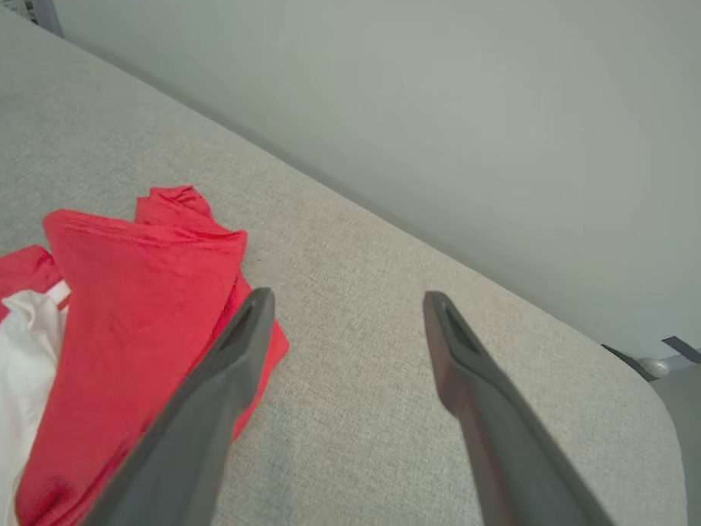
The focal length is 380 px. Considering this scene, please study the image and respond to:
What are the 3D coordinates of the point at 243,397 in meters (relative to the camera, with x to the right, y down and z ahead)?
(-0.024, 0.030, 0.083)

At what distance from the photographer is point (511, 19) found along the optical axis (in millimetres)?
342

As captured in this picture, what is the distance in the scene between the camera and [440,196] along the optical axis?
0.517 meters

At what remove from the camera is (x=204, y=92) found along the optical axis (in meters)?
0.580

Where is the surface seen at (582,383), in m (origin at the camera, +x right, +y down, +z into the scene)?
(0.211, 0.110, 0.346)

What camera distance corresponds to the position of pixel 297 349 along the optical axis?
0.264 metres

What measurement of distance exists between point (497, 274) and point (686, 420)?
2.466 feet

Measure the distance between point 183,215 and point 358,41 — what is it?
29.5 cm

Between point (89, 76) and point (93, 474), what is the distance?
35.5 cm

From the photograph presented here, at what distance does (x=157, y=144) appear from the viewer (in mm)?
320

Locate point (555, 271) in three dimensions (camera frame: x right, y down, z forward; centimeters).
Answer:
(27.6, 1.1, 51.8)

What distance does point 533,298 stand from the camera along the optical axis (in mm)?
568

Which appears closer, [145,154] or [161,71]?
[145,154]

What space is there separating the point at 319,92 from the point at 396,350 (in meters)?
0.360

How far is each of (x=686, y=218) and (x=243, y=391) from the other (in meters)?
0.491

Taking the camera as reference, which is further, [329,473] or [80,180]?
[80,180]

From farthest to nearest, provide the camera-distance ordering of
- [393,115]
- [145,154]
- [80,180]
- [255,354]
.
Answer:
1. [393,115]
2. [145,154]
3. [80,180]
4. [255,354]

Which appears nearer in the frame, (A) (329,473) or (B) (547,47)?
(A) (329,473)

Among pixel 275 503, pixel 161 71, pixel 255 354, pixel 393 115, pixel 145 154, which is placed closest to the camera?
pixel 255 354

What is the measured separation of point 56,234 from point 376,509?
0.811ft

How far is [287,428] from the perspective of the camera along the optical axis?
0.772ft

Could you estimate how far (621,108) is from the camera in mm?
353

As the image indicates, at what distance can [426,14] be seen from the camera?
371 mm
